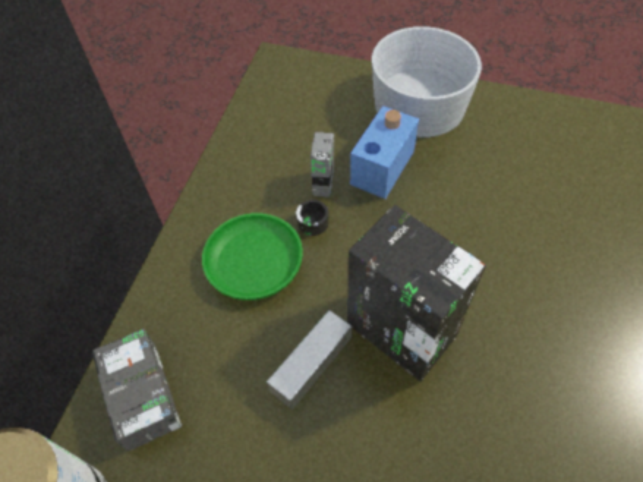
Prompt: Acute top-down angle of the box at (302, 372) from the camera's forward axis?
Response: 42 degrees

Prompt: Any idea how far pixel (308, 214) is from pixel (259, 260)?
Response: 3 in

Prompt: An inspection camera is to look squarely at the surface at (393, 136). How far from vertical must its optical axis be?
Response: 1 degree

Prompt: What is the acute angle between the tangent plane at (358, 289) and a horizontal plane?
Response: 90 degrees

